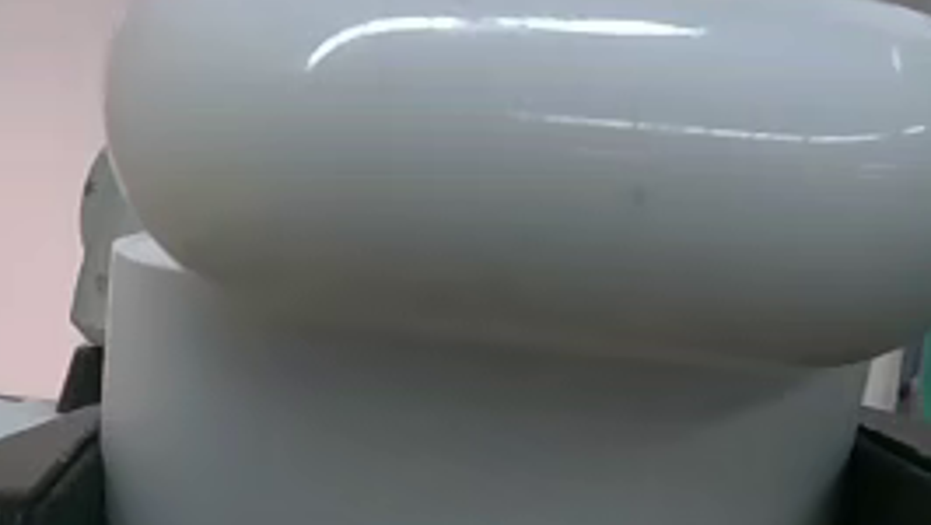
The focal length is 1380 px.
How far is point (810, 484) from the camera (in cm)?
8.9
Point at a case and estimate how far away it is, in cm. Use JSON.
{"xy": [533, 376], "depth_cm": 8.5}
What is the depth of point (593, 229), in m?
0.07
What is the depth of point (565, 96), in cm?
7.3
